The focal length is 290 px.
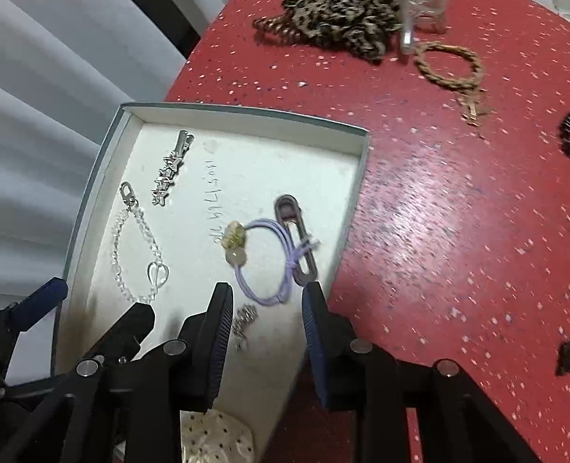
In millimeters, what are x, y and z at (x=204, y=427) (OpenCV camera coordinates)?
(-50, 129, 156)

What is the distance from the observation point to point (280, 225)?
19.1cm

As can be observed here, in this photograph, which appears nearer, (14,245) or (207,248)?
(207,248)

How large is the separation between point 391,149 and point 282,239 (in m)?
0.095

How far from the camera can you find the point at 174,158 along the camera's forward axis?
219 millimetres

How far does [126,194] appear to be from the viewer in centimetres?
23.4

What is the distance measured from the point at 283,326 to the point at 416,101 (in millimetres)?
184

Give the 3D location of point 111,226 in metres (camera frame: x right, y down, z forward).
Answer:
(-0.156, -0.003, 0.233)

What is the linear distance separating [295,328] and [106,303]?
0.555 feet

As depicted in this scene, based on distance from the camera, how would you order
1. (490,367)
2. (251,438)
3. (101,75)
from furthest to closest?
(101,75) > (251,438) > (490,367)

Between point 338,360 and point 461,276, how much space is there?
5.02 inches

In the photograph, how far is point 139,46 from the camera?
1.094 feet

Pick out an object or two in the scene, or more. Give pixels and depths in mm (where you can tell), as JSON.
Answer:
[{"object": "leopard scrunchie", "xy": [345, 12], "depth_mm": 174}, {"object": "red table", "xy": [465, 227], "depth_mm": 166}, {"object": "braided rope bracelet", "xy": [450, 69]}, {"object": "heart", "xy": [158, 275], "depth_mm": 210}, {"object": "white box", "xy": [245, 113], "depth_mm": 183}, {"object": "dotted cream scrunchie", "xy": [216, 451], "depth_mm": 154}]

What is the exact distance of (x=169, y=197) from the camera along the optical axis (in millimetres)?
219

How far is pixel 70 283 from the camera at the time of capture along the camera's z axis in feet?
0.687

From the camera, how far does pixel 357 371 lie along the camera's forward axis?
7.6 cm

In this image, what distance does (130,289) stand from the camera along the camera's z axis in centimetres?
21.6

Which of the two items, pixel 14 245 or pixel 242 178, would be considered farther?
pixel 14 245
